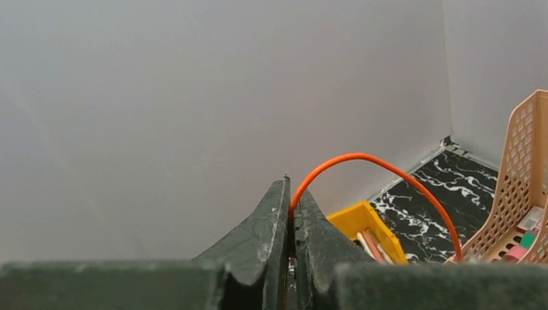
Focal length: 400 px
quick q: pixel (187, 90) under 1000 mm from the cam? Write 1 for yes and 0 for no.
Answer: 1
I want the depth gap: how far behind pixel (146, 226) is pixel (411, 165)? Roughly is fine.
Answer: 265 mm
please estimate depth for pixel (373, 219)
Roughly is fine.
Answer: 794 mm
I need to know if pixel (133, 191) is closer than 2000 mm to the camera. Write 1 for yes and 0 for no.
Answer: 1
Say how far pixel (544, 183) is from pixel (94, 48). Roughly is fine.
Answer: 801 mm
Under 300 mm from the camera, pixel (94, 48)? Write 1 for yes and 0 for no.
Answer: 0
